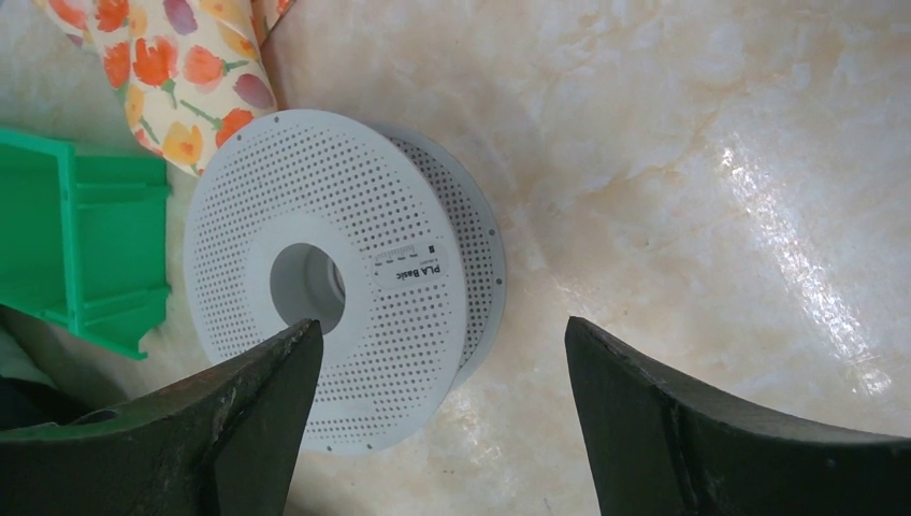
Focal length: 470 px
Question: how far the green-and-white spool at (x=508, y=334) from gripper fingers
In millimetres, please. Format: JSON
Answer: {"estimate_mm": null}

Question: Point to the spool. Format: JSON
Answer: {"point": [376, 215]}

